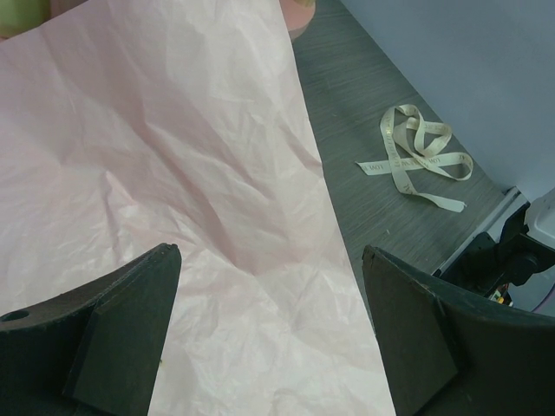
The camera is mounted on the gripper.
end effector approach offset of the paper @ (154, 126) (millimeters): 216
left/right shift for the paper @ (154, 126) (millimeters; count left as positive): 125
